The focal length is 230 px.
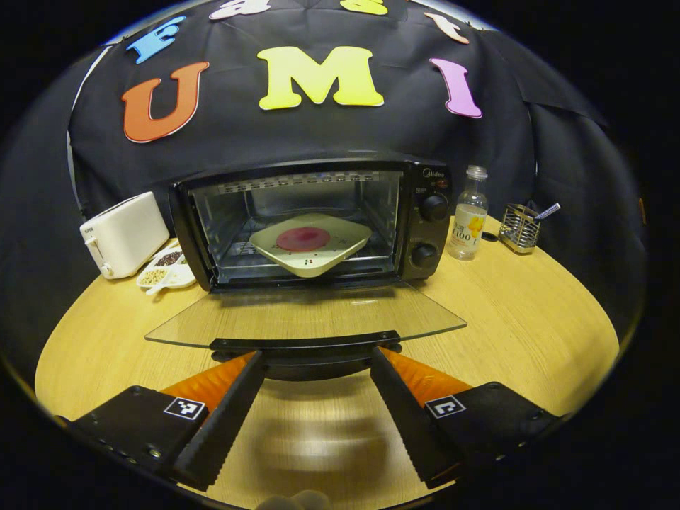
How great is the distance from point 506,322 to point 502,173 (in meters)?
0.704

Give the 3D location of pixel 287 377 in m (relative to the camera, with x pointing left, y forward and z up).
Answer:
(0.035, 0.135, -0.098)

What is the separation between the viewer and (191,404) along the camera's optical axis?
58 millimetres

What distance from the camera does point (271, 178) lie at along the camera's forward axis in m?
0.207

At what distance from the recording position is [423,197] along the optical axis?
9.07 inches

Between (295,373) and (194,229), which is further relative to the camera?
(194,229)

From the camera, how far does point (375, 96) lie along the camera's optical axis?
475 millimetres

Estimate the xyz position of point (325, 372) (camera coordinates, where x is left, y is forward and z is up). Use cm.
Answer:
(0.8, 13.7, -9.2)

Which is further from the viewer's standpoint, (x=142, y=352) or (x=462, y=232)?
(x=462, y=232)

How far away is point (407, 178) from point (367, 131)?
16.14 inches

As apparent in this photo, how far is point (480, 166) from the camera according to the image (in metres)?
0.606

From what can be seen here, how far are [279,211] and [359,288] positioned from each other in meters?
0.269

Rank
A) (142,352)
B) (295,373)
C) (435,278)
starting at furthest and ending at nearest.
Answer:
(435,278)
(142,352)
(295,373)

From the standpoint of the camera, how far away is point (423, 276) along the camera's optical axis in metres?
0.295

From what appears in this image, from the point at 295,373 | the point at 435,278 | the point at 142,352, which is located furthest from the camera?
the point at 435,278

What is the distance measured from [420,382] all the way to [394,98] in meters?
0.702

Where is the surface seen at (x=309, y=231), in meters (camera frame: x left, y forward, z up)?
(0.045, 0.329, 0.039)

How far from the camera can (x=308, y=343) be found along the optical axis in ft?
0.489

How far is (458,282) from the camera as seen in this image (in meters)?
0.318

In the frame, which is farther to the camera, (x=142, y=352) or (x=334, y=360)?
(x=142, y=352)

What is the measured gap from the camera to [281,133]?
0.487 metres

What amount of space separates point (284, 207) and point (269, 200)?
1.55 inches

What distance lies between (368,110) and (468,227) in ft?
1.443
